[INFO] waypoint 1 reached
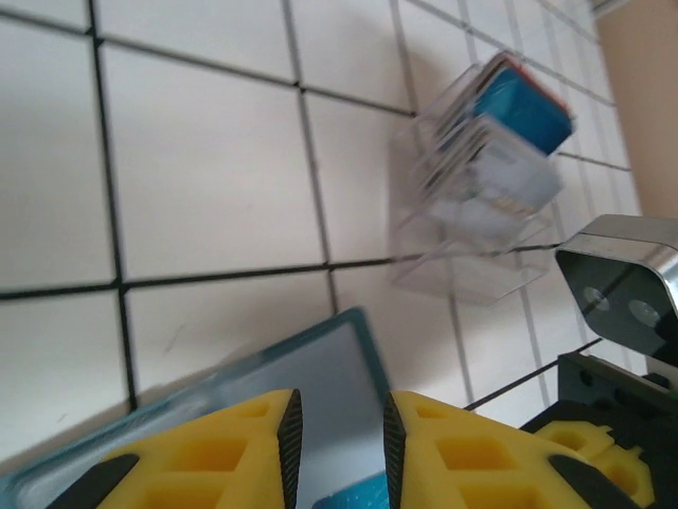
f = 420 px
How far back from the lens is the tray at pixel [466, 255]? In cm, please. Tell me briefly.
The depth is 29.8 cm.
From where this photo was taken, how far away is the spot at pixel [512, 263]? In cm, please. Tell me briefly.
The camera is 34.0 cm from the spot at pixel [512, 263].
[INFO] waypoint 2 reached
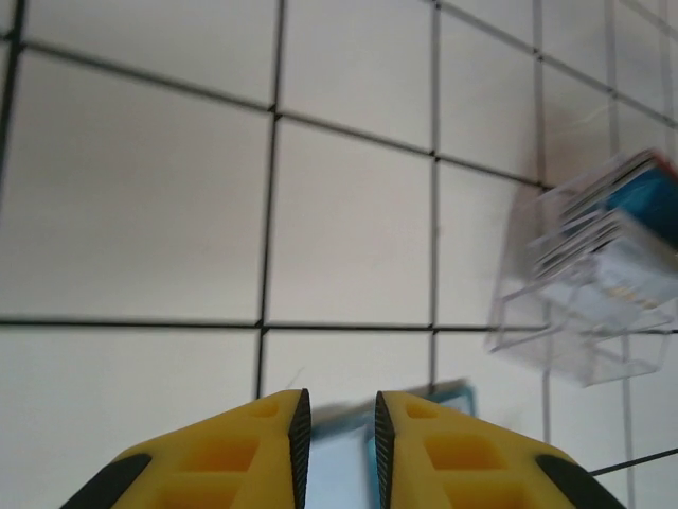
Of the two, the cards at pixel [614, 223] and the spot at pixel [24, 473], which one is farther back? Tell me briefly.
The cards at pixel [614, 223] is further away.
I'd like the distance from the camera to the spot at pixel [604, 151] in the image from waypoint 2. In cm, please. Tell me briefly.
Estimated at 33.9 cm.
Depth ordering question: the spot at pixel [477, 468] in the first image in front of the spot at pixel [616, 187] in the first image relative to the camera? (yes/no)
Yes.
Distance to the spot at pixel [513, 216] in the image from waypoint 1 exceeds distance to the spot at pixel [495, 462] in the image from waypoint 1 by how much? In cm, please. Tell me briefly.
It's 21.0 cm deeper.
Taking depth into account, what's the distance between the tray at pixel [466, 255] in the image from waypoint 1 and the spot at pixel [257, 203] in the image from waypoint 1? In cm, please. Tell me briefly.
I get 16.5 cm.
